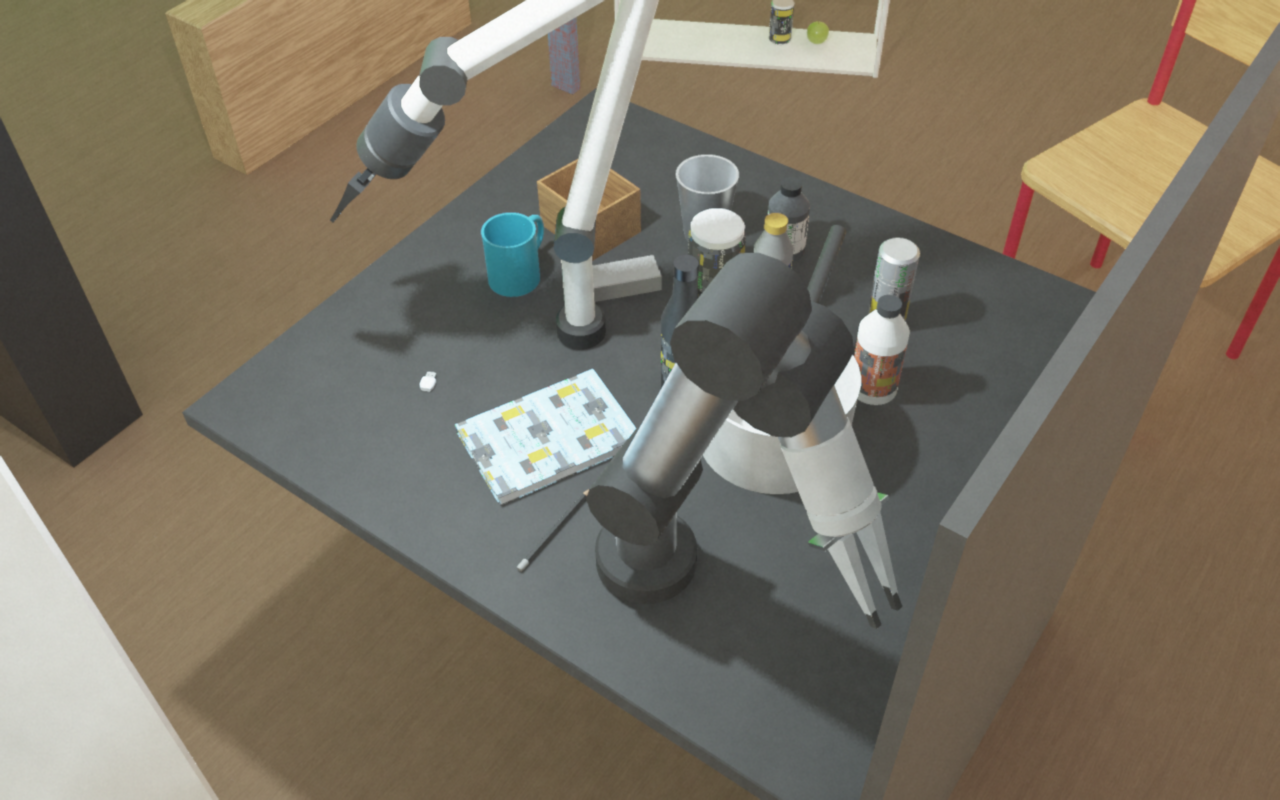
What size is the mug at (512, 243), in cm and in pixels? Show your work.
Actual span ~ 12.0 cm
Opposite edges: (512, 213), (512, 296)
Apparent span = 296 - 213 = 83 px
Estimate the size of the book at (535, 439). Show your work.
Actual span ~ 20.0 cm
Opposite edges: (476, 465), (617, 405)
Apparent span = sqrt((617 - 476)**2 + (465 - 405)**2) = 153 px
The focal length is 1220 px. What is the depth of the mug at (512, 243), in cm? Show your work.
Depth = focal length * actual span / apparent span = 1220 * 12.0 / 83 = 176.4 cm
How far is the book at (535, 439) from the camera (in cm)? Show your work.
Depth = focal length * actual span / apparent span = 1220 * 20.0 / 153 = 159.5 cm
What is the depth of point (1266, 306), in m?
2.82
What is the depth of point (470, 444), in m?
1.55
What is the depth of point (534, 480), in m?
1.51
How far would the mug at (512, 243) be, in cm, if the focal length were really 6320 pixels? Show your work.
Depth = focal length * actual span / apparent span = 6320 * 12.0 / 83 = 913.7 cm
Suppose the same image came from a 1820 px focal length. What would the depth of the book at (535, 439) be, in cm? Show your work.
Depth = focal length * actual span / apparent span = 1820 * 20.0 / 153 = 237.9 cm
